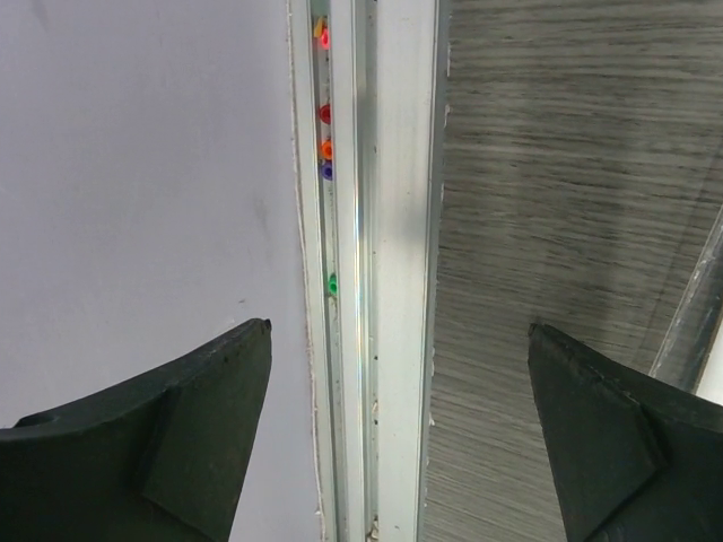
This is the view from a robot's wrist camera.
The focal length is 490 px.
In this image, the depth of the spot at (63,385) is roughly 6.2 inches.
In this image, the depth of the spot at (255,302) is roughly 9.0 inches.
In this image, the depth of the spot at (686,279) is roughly 4.7 inches.
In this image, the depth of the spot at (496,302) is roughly 5.9 inches.
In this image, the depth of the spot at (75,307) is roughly 6.1 inches.
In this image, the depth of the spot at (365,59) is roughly 6.0 inches.
